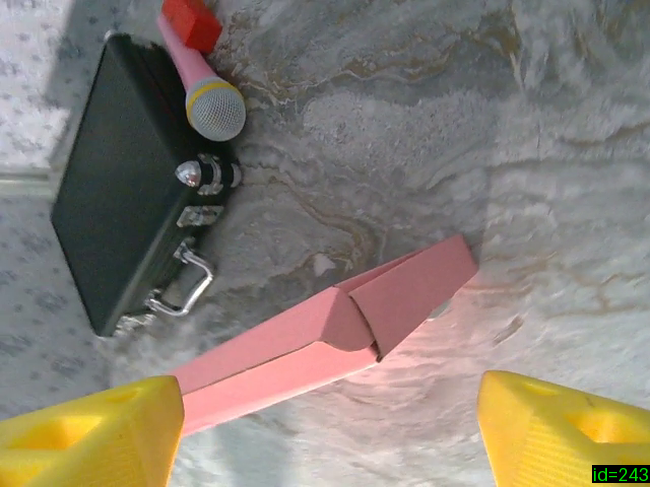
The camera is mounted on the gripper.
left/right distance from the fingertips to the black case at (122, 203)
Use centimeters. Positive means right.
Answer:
-20.9
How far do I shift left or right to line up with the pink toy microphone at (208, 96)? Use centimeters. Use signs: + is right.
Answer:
-9.9
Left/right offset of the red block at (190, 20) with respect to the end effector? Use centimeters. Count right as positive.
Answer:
-12.5
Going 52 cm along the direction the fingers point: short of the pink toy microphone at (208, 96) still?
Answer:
no
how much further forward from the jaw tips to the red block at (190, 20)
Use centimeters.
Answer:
34.8
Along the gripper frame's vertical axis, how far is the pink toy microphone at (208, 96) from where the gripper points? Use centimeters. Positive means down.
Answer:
-4.2
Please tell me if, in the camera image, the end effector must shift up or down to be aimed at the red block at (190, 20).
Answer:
up
